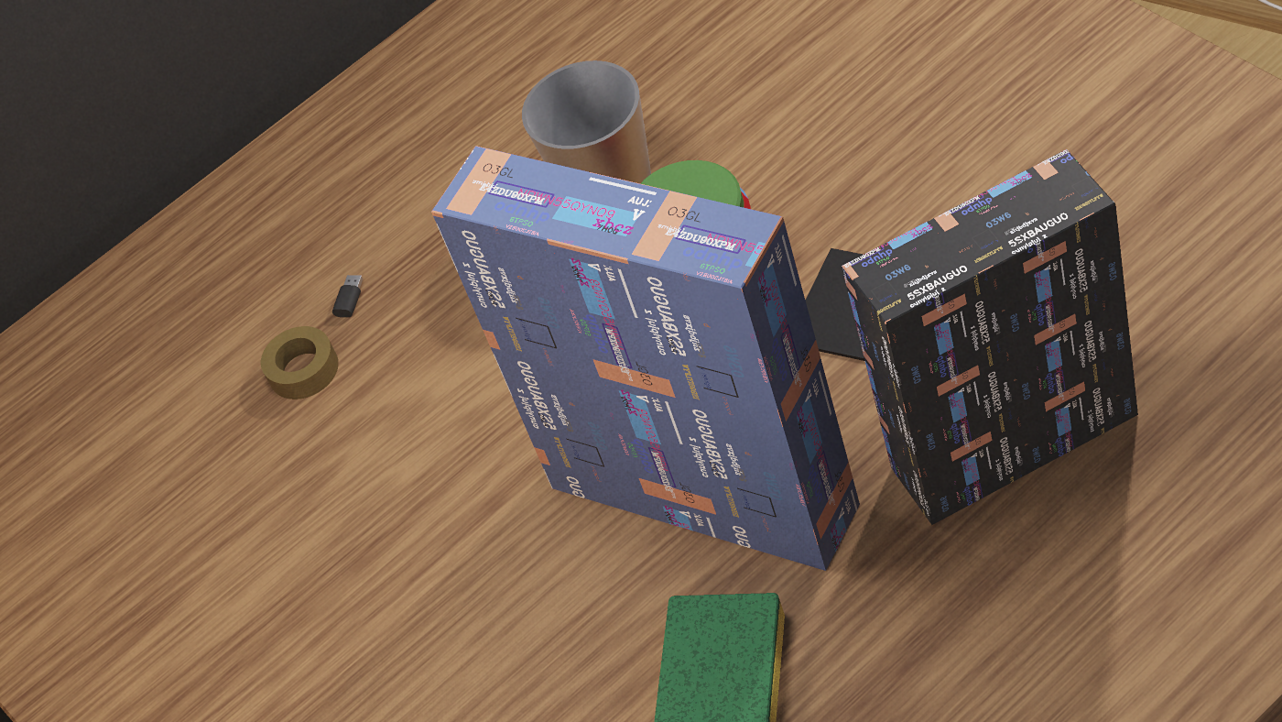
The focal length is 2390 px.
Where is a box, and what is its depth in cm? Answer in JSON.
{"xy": [996, 334], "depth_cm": 147.0}
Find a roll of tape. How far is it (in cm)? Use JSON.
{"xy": [307, 376], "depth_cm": 175.9}
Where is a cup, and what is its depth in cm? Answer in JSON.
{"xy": [588, 117], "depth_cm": 179.9}
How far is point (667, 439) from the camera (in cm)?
153.3
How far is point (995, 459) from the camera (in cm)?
155.9
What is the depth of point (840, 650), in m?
1.535
